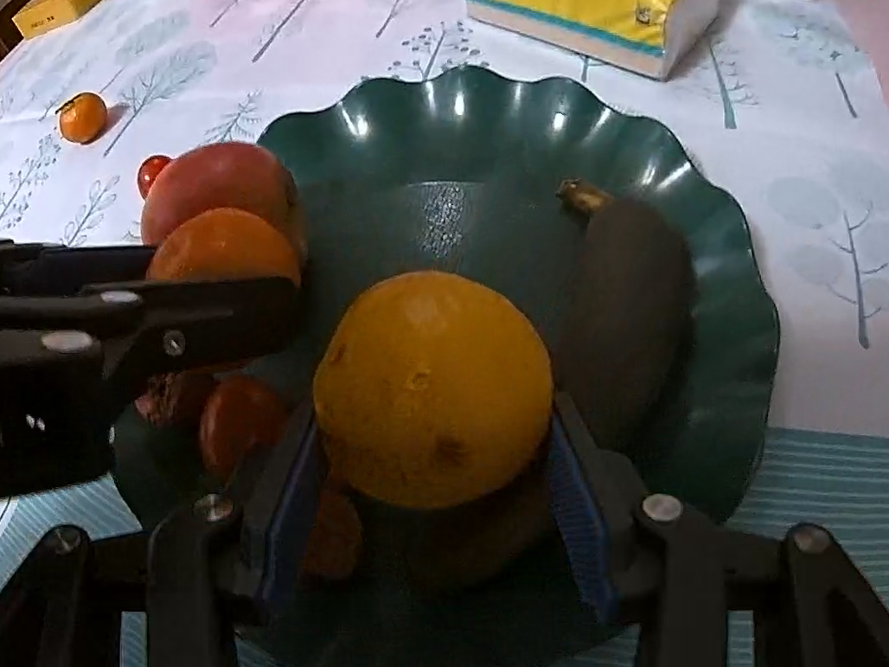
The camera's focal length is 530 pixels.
Which way would a fan aimed from the larger yellow orange at pixel (434, 376) at the cherry tomato at pixel (242, 415) push the air, left or right as seen by the camera? Left.
If the larger yellow orange at pixel (434, 376) and the cherry tomato at pixel (242, 415) are sorted by x with reverse=True, which ends up last, the larger yellow orange at pixel (434, 376) or the cherry tomato at pixel (242, 415)? The cherry tomato.
